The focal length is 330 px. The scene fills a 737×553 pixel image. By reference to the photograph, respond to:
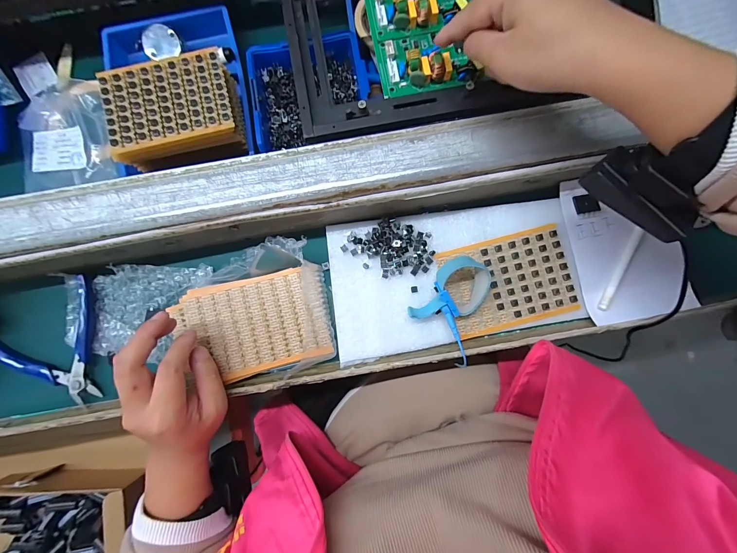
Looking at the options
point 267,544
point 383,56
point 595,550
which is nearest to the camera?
point 595,550

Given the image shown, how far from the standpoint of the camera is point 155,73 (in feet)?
1.075

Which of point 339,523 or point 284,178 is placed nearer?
point 339,523

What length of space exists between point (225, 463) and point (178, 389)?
138 mm

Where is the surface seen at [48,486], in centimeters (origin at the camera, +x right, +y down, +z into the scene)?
(-48.5, 31.9, 49.5)

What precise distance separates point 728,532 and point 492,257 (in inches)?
8.66

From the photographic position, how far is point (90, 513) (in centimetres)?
49.9

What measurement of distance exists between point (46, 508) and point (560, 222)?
2.715ft

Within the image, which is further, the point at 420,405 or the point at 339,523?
the point at 420,405

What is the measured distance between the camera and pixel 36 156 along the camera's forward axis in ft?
1.301

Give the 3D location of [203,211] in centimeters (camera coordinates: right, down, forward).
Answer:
(-13.7, -5.4, 27.1)

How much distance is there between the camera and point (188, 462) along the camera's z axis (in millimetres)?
284

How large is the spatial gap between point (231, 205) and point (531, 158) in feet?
0.833

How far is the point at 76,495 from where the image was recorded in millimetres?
502

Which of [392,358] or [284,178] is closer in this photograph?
[284,178]

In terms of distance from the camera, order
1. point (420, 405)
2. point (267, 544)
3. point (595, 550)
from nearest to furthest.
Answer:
point (595, 550)
point (267, 544)
point (420, 405)

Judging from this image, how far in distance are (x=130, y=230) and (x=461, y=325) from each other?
306mm

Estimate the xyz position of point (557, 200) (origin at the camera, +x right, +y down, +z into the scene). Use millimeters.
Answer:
(186, -75, 322)

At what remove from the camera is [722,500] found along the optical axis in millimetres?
161

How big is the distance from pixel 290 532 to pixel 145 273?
26.3 cm

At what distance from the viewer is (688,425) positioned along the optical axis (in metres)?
1.026

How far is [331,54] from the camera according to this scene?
1.189ft

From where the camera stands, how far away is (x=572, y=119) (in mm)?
273
